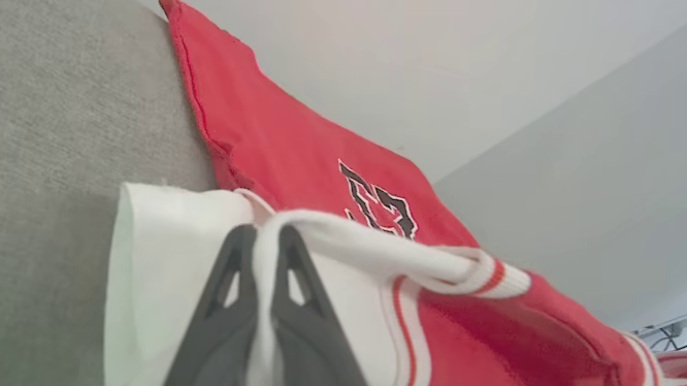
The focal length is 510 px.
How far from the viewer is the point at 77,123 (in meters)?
0.211

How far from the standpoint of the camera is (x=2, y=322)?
144mm

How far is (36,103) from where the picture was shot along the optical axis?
0.200 metres

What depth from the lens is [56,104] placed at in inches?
8.19

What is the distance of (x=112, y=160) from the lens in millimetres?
214

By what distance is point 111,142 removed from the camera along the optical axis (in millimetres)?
220
